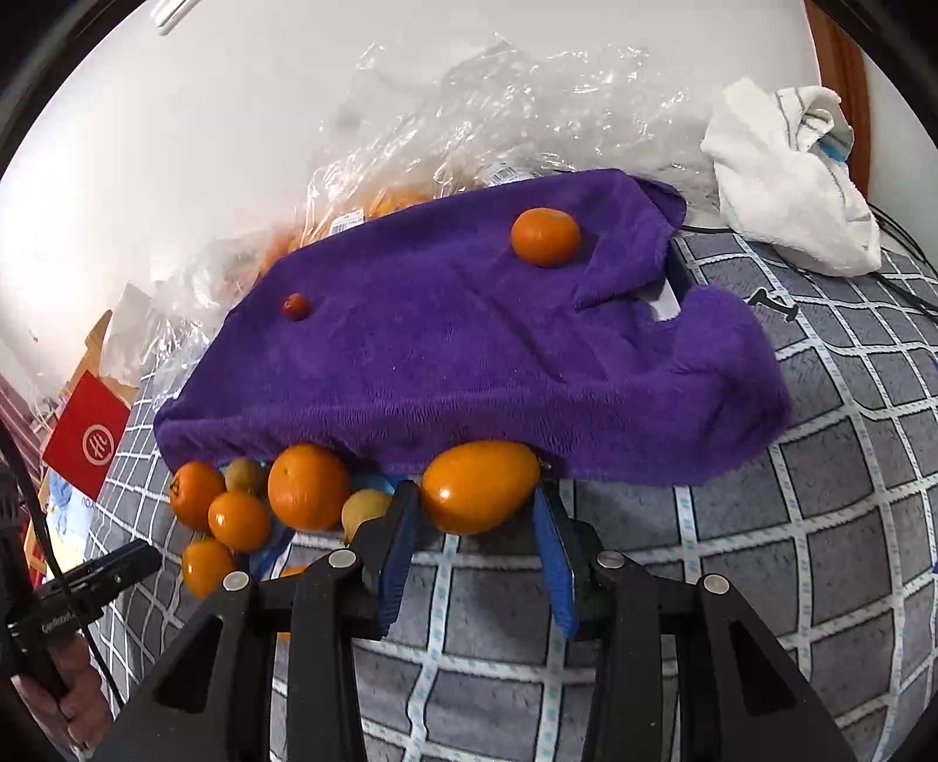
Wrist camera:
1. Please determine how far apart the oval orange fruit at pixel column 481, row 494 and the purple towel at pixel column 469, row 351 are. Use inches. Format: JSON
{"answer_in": 3.4}
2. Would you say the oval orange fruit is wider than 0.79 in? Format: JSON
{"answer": true}
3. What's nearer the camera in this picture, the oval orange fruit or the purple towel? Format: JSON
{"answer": "oval orange fruit"}
